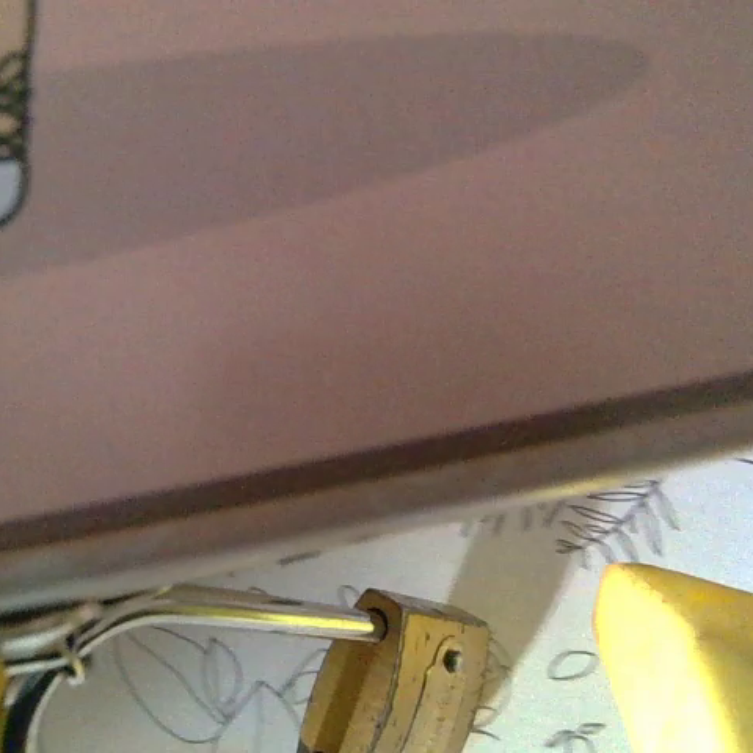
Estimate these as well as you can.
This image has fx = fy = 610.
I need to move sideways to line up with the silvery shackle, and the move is 1 centimetre to the left.
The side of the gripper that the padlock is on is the right.
